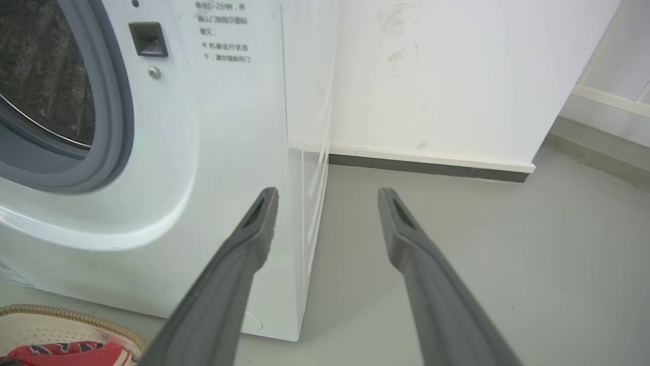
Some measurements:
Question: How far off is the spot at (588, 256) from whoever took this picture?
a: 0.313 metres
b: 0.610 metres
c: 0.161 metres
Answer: b

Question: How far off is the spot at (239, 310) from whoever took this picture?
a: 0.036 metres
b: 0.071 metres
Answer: b

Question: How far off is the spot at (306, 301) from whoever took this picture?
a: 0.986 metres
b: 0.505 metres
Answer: b

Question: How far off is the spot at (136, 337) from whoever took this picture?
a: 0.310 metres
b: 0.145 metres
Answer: a

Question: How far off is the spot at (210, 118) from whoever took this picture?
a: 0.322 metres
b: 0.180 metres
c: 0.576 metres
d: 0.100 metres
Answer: b

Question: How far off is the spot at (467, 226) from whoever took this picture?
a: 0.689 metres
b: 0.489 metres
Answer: a

